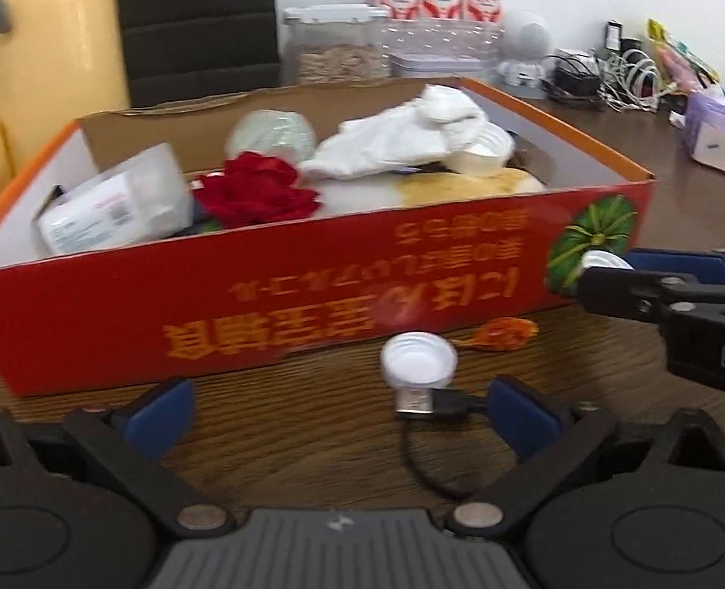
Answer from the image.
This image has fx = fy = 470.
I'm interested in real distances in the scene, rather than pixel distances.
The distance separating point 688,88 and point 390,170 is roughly 0.729 meters.
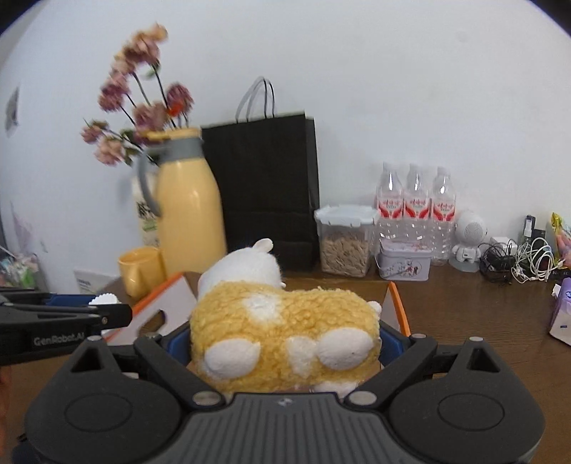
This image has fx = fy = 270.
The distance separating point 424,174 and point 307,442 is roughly 0.601 meters.
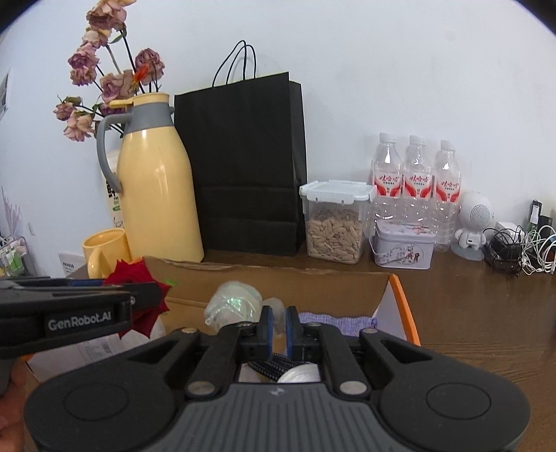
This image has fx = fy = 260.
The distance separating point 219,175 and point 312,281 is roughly 0.294 meters.
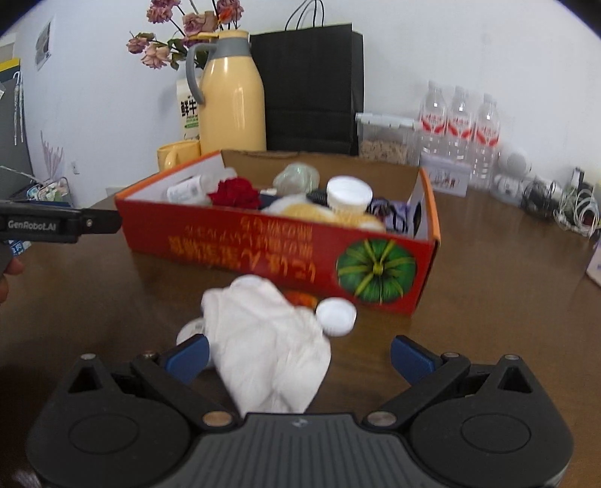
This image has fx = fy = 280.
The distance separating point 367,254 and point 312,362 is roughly 0.082 meters.
